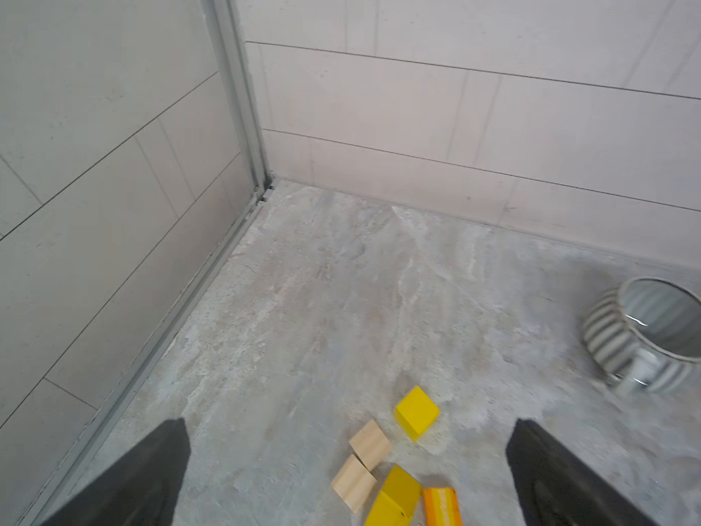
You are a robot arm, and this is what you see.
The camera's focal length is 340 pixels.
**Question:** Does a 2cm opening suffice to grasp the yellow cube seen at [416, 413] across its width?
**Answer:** No.

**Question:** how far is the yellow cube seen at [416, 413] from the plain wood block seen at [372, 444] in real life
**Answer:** Approximately 4.9cm.

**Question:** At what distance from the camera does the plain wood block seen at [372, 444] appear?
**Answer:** Approximately 31.8cm.

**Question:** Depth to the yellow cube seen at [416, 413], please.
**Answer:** Approximately 31.8cm.

